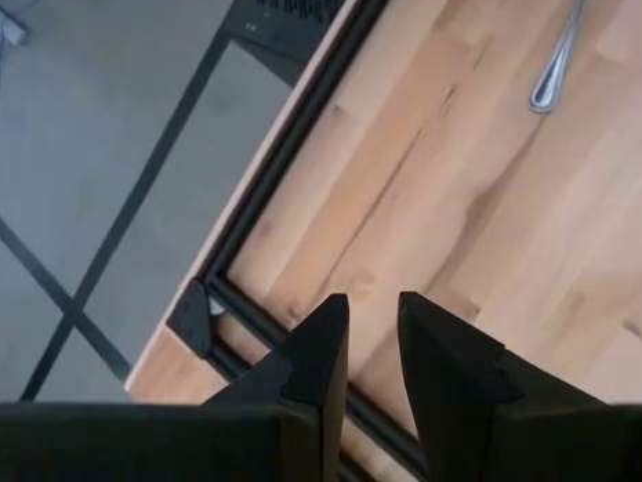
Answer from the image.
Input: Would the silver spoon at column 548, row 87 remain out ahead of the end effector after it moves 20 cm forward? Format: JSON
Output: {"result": true}
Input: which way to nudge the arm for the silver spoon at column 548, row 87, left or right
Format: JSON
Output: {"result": "right"}
